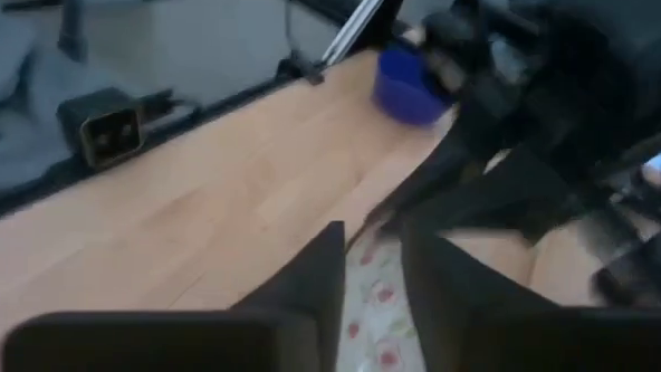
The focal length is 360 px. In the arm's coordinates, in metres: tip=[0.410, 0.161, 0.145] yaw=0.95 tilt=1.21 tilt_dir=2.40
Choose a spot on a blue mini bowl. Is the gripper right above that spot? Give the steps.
Blue mini bowl: at (405, 99)
Where the gripper would land: below the picture
Gap right in the picture: about 0.106 m
Gap up in the picture: about 0.321 m
Picture right, in the arm's axes = (cos(yaw), sin(yaw)) = (cos(0.95), sin(0.95)) = (0.582, 0.813)
Picture up, in the arm's axes = (-sin(yaw), cos(yaw)) = (-0.813, 0.582)
Move = gap right * picture right + gap up * picture up = 0.106 * (0.582, 0.813) + 0.321 * (-0.813, 0.582) = (-0.199, 0.273) m
Goal = tip + move = (0.410, 0.161) + (-0.199, 0.273) = (0.211, 0.434) m
Distance to move = sqrt((-0.199)^2 + 0.273^2) = 0.338 m
Lined up (within 0.02 m)? 0.338 >= 0.02, so no
